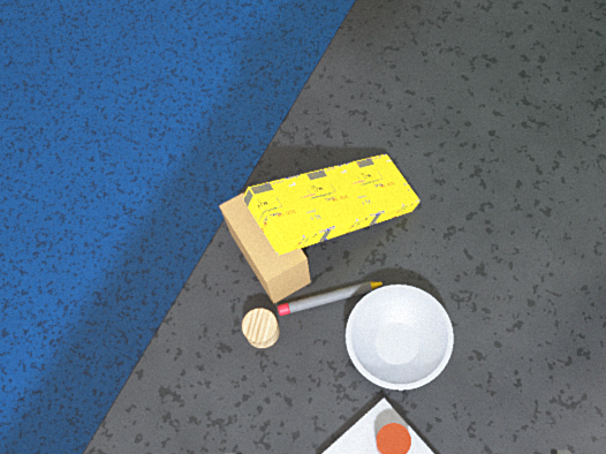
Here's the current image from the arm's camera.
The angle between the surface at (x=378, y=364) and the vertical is 46°.
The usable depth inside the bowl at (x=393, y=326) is 24 mm.
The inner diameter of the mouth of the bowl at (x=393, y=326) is 74 mm.
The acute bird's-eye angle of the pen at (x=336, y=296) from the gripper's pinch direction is 16°.
